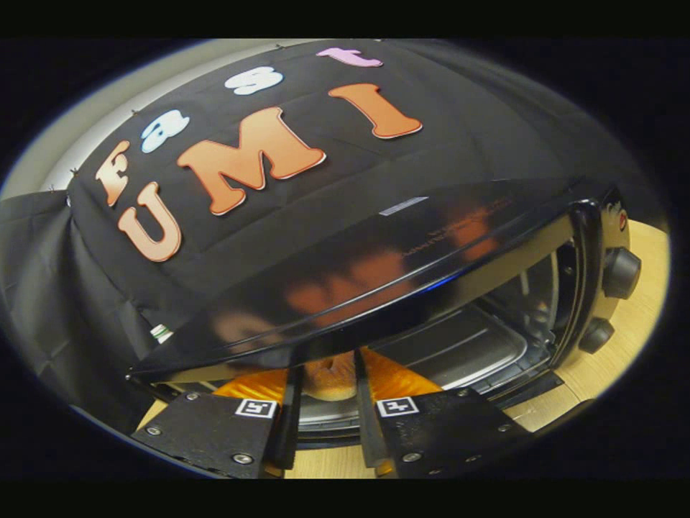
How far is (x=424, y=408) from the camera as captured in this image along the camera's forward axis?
0.210ft

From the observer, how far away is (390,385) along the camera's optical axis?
0.092 m

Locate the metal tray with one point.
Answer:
(465, 352)

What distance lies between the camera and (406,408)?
6.6cm

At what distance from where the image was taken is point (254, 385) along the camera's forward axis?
0.092 m

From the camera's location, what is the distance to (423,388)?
86mm

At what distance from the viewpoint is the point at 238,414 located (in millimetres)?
58

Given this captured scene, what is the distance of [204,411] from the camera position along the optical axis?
0.054 meters

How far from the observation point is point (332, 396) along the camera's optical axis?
0.113 m

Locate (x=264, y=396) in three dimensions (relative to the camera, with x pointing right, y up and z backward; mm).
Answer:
(-36, -72, -83)

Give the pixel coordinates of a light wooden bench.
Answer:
(637, 316)

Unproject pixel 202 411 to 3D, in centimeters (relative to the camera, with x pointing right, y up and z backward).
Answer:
(-5.1, -6.4, -5.3)
